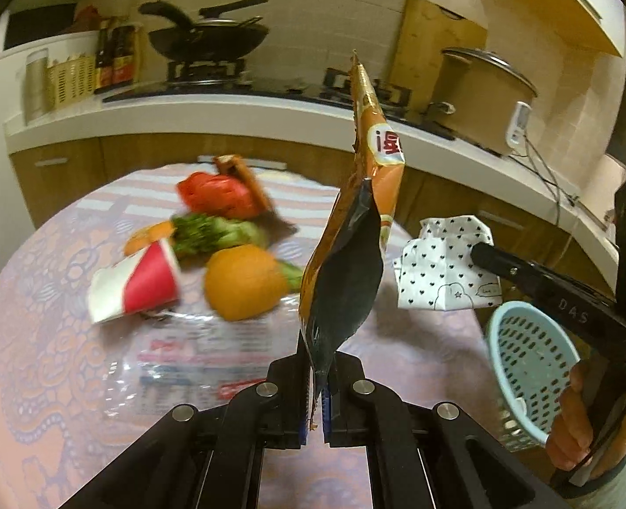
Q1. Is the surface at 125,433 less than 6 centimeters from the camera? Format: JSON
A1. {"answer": false}

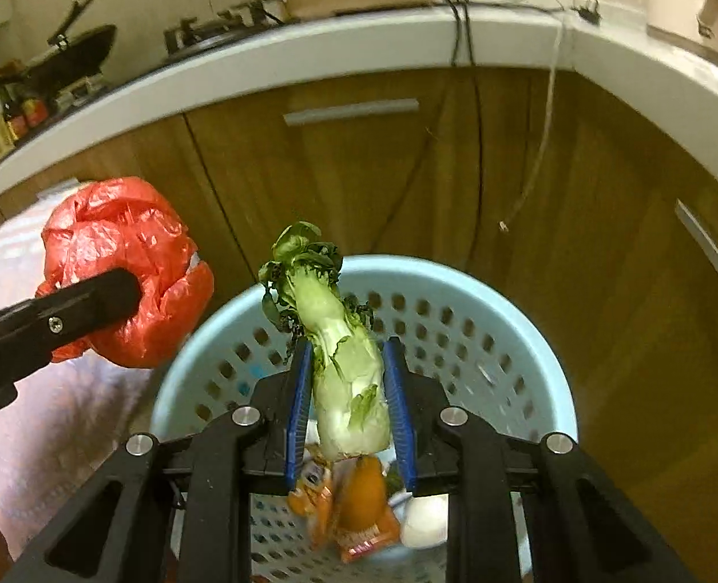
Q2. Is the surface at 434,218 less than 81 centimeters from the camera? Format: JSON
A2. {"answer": true}

